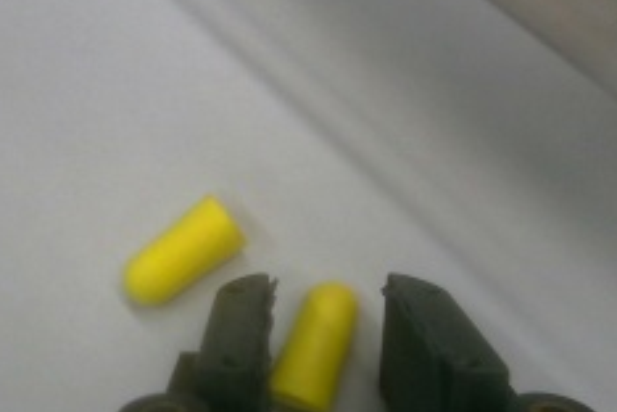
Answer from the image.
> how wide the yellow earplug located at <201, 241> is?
1.1 cm
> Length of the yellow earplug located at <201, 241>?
2.4 cm
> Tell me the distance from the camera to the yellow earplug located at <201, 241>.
11.1 cm
